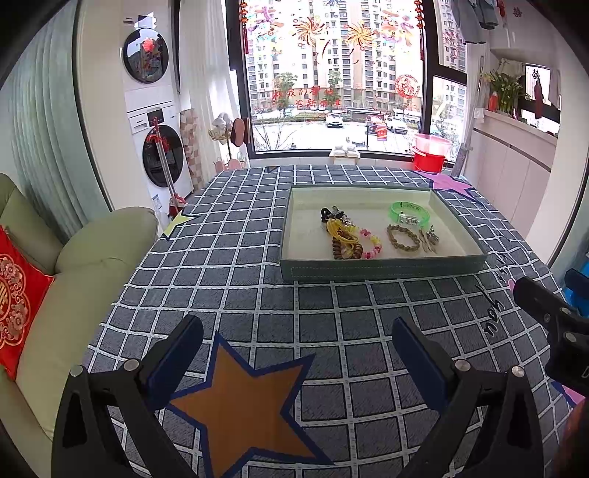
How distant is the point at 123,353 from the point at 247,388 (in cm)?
16.0

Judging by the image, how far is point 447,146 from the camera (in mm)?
1536

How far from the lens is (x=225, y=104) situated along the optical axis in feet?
5.47

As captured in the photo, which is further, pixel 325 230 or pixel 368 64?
pixel 368 64

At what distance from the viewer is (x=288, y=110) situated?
1836 mm

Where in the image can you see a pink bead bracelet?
[372,245]

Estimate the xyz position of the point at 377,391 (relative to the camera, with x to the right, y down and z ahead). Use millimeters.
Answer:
(71, 122, 162)

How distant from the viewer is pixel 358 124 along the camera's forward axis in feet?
6.10

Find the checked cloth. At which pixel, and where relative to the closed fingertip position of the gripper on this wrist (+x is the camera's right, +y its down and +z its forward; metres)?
[236, 257], offset (-0.086, -0.026, 0.183)

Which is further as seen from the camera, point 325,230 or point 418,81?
point 418,81

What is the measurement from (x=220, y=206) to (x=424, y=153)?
6.188ft

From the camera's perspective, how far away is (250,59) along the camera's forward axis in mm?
1499

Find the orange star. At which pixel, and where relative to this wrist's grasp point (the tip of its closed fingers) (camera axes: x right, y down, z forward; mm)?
(239, 401), offset (-49, 96, 31)

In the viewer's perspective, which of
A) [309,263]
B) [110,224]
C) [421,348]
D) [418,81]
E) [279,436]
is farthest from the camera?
[418,81]

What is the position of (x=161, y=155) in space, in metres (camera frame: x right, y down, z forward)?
(-0.791, -0.559, 1.066)

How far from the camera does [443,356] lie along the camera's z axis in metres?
0.06

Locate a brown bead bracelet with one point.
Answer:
(403, 239)

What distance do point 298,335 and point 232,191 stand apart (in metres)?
0.39

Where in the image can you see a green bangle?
(411, 215)

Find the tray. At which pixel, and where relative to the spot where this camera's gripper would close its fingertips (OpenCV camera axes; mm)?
(383, 270), offset (102, -12, 123)

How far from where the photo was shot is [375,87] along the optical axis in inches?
62.88

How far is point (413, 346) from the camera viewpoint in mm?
77

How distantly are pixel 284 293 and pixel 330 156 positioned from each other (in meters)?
1.88
